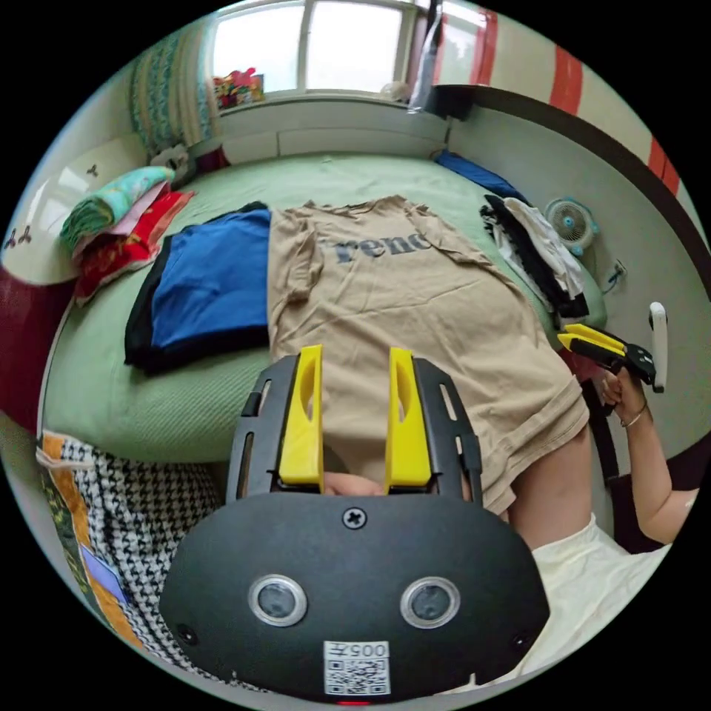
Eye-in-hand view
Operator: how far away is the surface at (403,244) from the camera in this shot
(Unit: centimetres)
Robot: 47.3 centimeters
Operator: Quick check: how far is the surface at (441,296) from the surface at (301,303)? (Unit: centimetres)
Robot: 27.6 centimeters
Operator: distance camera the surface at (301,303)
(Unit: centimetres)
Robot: 36.4 centimeters
